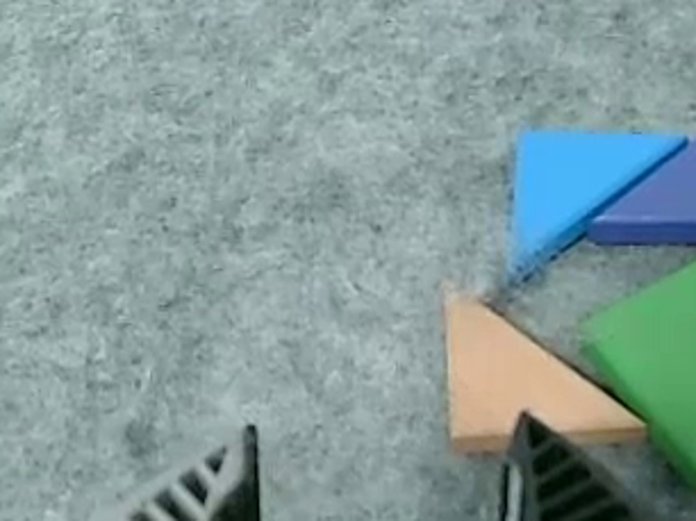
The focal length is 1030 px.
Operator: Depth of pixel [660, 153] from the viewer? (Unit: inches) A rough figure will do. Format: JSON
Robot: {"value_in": 8}
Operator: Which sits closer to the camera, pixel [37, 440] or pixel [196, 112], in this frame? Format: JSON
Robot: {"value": "pixel [37, 440]"}
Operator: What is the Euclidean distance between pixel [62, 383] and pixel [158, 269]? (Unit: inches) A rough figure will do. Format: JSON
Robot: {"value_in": 1}
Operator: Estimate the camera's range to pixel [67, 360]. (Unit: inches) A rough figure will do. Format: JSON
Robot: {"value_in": 7}
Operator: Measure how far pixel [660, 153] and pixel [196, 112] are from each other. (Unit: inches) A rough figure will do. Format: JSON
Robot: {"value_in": 4}
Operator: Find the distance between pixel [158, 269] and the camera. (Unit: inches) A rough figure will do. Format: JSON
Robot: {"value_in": 8}
